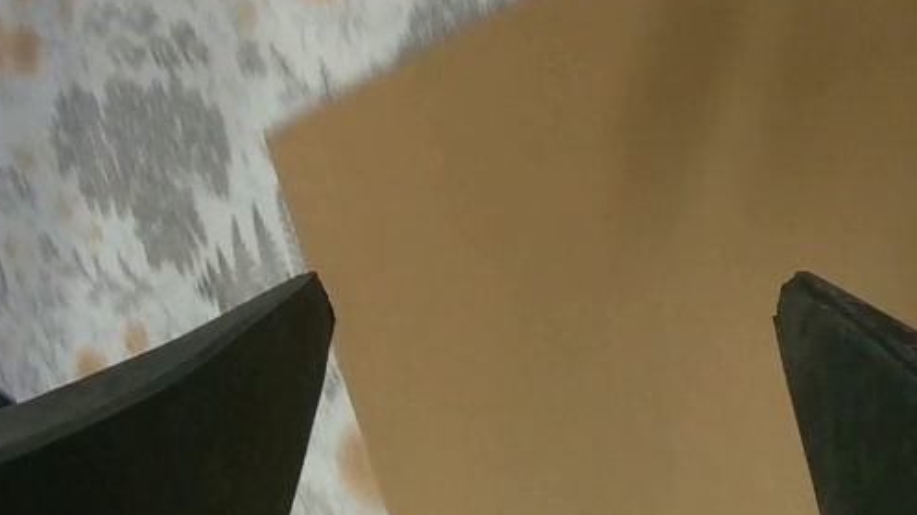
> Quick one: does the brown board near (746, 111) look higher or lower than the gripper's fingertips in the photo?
higher
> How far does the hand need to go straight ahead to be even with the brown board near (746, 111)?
4.5 inches
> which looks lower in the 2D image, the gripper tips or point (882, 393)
point (882, 393)
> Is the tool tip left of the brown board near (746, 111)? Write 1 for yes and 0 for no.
1
